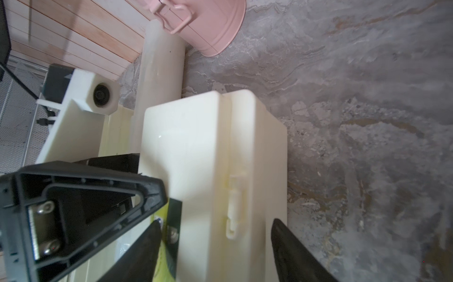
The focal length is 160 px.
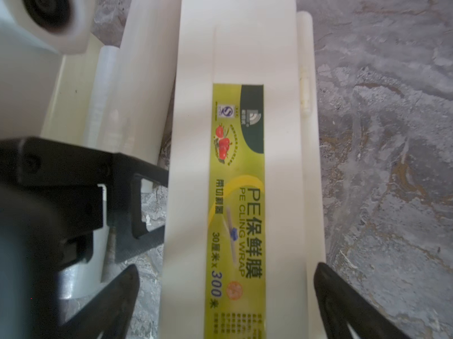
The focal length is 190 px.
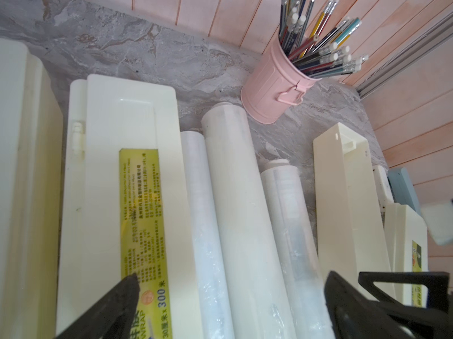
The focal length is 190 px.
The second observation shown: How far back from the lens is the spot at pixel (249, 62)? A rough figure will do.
Approximately 118 mm.
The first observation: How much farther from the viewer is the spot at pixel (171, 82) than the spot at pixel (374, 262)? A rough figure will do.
Around 143 mm deeper.
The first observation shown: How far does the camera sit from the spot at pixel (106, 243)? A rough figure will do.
92 mm.
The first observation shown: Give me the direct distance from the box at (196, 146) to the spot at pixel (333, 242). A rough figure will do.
roughly 120 mm
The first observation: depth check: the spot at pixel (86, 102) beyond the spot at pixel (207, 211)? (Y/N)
Y
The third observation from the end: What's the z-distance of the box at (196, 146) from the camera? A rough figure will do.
Depth: 92 mm.
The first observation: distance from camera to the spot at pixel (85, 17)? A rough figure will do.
Depth: 423 mm.
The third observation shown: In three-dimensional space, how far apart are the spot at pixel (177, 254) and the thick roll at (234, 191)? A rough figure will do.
That's roughly 102 mm.
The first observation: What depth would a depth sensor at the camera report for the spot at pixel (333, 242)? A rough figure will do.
Maybe 115 mm.
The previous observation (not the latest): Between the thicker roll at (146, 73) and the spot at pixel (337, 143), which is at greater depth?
The thicker roll at (146, 73) is the more distant one.
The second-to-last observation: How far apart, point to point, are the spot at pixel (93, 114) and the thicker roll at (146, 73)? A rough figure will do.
I get 97 mm.
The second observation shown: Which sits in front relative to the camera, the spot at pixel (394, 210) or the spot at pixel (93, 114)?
The spot at pixel (394, 210) is closer to the camera.
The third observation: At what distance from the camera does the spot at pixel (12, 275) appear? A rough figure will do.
The camera is 112 mm from the spot at pixel (12, 275).
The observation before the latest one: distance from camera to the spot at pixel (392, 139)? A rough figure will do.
168 mm, roughly.
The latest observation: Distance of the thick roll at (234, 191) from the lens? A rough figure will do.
It's 228 mm away.
